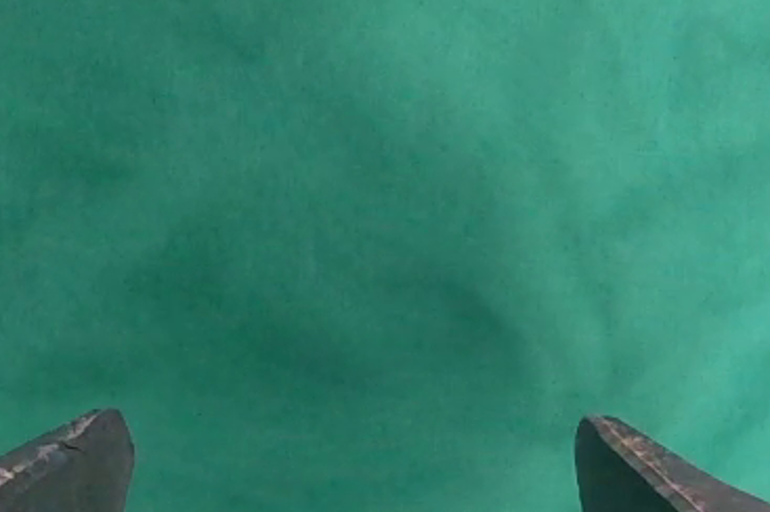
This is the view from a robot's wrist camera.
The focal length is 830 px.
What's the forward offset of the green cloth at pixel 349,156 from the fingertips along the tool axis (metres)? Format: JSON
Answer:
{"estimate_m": 0.047}
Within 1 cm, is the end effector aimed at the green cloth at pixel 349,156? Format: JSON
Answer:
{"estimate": false}
